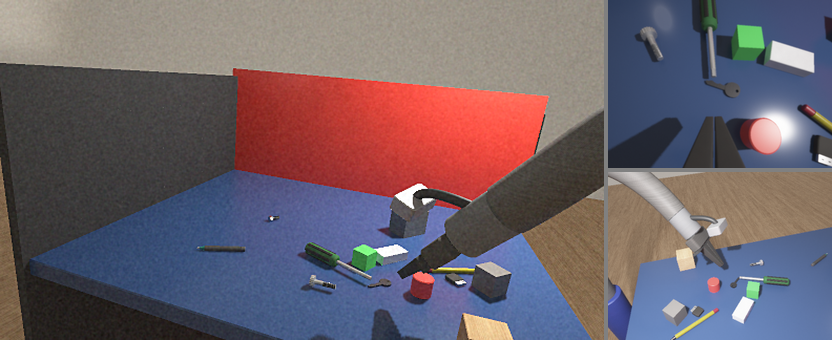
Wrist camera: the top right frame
Relative to where the gripper currently aims, the plug lies 133 millimeters right and 62 millimeters down.
Measured against the block at pixel column 789, row 59 and the cylinder, the gripper tips sit closer to the cylinder.
Along the gripper's pointing direction, the screwdriver lies ahead of the fingertips by 105 millimeters.
The key lies ahead of the gripper tips, along the gripper axis, by 64 millimeters.
Measured against the claw, the cube at pixel column 747, row 43 lies right.
